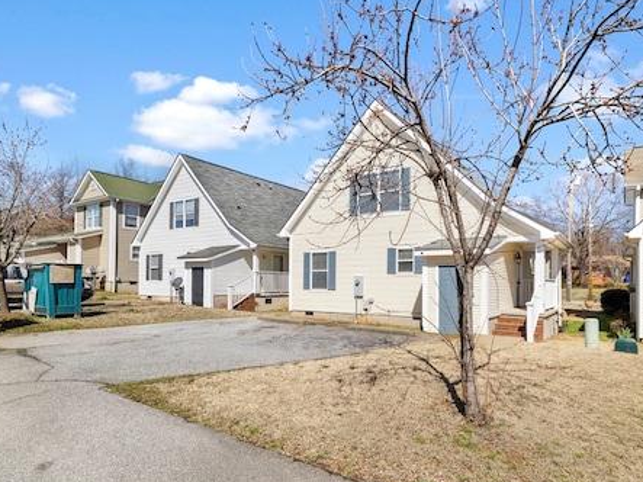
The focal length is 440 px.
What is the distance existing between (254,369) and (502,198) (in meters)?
5.47

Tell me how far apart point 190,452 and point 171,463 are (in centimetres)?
30

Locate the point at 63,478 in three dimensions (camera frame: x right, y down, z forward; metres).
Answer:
(-2.31, 2.14, 4.10)

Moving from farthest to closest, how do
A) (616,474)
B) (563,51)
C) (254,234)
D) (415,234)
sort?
(254,234) > (415,234) > (563,51) > (616,474)

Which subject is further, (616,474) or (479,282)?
(479,282)

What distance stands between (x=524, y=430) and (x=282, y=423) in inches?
111

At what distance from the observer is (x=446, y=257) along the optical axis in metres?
13.6

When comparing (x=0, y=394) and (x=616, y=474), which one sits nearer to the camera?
(x=616, y=474)

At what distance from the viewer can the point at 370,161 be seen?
18.1 ft

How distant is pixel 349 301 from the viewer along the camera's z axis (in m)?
16.9

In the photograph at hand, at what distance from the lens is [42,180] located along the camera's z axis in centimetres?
1855

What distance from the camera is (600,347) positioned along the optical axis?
11378mm

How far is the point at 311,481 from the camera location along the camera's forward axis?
3.97m

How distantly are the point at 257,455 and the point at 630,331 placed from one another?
1285 centimetres

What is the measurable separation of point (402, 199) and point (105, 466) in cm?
1298

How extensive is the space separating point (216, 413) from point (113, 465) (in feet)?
5.30

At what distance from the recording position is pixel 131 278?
29.4 metres

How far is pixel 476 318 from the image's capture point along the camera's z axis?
42.7 ft

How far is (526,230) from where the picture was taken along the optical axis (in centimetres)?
1345

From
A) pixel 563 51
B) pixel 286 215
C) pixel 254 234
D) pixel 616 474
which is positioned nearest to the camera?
pixel 616 474

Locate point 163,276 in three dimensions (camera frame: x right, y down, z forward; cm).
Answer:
(-875, 201, 2531)

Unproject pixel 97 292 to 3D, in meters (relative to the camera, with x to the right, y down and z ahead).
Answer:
(-13.97, 3.27, 28.79)

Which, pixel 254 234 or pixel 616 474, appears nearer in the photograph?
pixel 616 474
